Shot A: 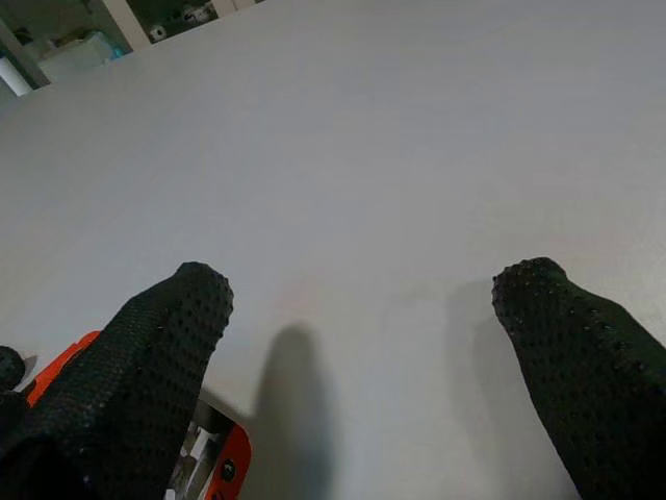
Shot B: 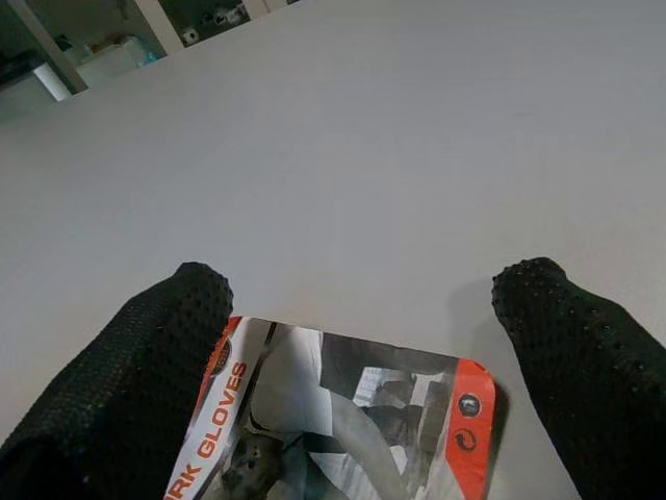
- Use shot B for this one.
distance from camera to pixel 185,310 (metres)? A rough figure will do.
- About 0.08 m
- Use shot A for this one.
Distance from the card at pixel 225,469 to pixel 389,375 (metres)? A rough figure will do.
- About 0.04 m
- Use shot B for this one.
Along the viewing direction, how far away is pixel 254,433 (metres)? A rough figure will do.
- About 0.11 m
